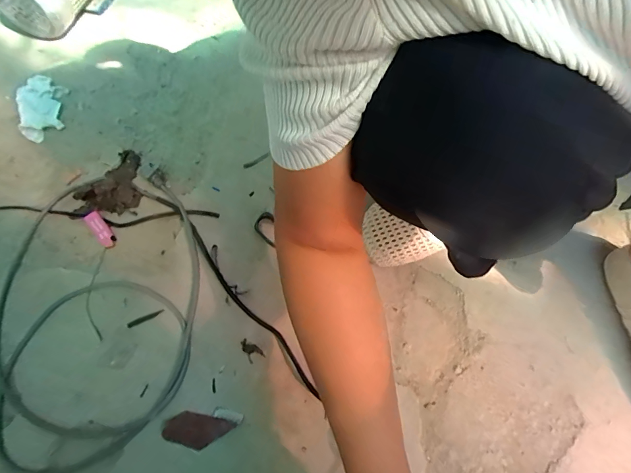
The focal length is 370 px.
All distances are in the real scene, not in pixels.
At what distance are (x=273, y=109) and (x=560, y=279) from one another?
50.1 centimetres

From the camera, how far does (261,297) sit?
517 mm

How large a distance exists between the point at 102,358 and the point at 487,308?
1.715 feet

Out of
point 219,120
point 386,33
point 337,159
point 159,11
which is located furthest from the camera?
point 159,11

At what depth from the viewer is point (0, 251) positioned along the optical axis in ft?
1.785

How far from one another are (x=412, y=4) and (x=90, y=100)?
0.720m

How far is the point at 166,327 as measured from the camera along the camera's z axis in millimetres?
490

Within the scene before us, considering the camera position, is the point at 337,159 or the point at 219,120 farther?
the point at 219,120

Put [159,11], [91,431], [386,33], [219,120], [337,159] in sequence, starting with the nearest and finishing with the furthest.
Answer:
[386,33]
[337,159]
[91,431]
[219,120]
[159,11]

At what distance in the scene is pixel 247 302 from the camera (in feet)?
1.669

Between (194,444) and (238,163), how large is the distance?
404 mm

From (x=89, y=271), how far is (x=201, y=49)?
50.0cm

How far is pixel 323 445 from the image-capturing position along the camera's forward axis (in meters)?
0.439

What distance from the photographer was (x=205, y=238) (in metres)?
0.540

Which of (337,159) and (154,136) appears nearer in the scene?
(337,159)

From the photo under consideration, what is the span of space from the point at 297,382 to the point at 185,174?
1.211 ft

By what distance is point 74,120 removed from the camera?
0.654 meters

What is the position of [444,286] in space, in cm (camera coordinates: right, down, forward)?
(18.5, 7.1, 52.5)

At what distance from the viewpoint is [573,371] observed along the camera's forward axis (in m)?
0.478

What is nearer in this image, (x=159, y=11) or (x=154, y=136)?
(x=154, y=136)

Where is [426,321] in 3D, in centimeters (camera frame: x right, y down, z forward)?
(15.4, 11.9, 51.1)

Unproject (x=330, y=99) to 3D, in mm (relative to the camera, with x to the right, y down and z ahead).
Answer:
(8, -71, 192)

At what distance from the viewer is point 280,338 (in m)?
0.487
